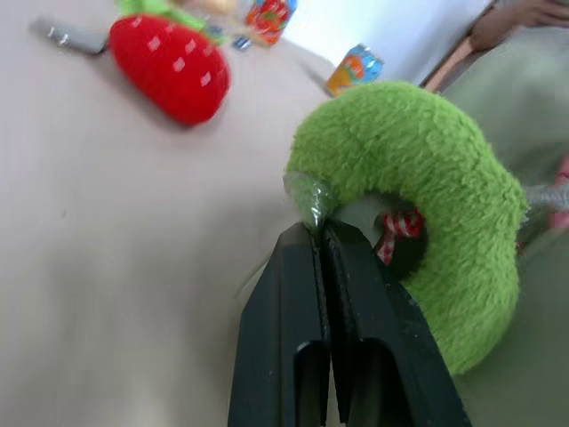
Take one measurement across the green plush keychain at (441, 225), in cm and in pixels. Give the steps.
Physical span ≈ 7.4 cm
Edges: (323, 104), (516, 302)
Apparent span = √((516 - 323)² + (302 - 104)²) = 277 px
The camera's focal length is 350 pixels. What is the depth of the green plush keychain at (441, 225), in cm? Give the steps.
Depth = focal length × physical span / apparent span = 350 × 7.4 / 277 = 9.4 cm
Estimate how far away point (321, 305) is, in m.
0.064
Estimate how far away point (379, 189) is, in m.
0.099
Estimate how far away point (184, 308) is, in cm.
15.3
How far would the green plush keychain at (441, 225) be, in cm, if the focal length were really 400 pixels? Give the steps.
Depth = focal length × physical span / apparent span = 400 × 7.4 / 277 = 10.7 cm
